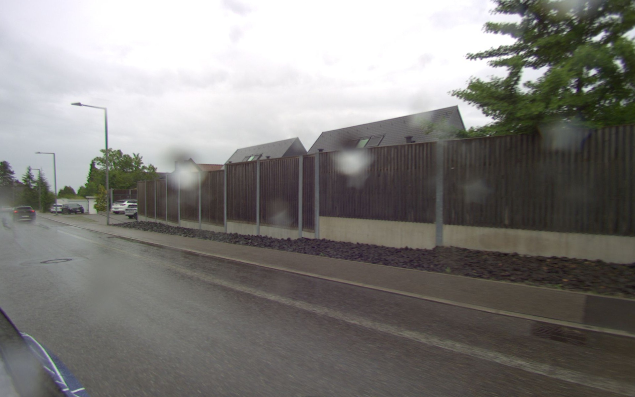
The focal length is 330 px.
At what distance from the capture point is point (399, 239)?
875 cm

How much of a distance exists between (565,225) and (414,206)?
10.1ft

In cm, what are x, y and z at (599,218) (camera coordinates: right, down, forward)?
(540, 39, 621)

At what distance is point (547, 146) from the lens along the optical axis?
6672 mm

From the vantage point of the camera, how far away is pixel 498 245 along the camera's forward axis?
724 cm

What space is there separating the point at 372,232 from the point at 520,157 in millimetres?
3960

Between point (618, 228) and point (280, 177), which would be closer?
point (618, 228)

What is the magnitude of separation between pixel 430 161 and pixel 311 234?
4424mm

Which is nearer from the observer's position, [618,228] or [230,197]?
[618,228]

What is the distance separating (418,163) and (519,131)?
7.39 feet

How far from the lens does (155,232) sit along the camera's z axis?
1655cm

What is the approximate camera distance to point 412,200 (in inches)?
334

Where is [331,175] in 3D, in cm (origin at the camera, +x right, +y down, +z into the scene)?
(57, -65, 1013)

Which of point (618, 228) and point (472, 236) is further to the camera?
point (472, 236)

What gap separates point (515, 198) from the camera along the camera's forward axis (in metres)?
7.06

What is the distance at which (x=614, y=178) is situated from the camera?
6055 mm

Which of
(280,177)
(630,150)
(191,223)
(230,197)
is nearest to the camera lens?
(630,150)

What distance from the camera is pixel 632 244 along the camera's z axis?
5.93 metres

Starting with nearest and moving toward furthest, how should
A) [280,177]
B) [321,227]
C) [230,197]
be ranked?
1. [321,227]
2. [280,177]
3. [230,197]

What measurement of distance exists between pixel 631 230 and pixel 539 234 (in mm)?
1377

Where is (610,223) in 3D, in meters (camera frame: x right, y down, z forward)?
(5.51, 0.47, 6.10)

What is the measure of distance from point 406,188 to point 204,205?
10649 mm

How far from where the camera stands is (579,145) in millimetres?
6389
